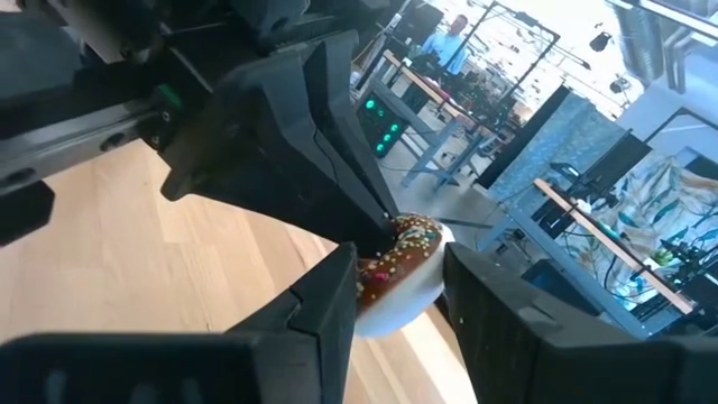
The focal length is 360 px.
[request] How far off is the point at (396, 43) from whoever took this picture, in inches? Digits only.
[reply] 152.6
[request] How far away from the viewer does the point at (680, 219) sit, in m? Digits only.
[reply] 3.010
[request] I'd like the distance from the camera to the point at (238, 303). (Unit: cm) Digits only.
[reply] 31.6
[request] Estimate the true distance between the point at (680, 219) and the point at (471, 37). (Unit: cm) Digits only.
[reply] 247.6
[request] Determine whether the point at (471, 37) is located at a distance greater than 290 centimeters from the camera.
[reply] Yes.
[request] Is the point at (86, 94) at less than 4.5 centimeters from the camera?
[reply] No.
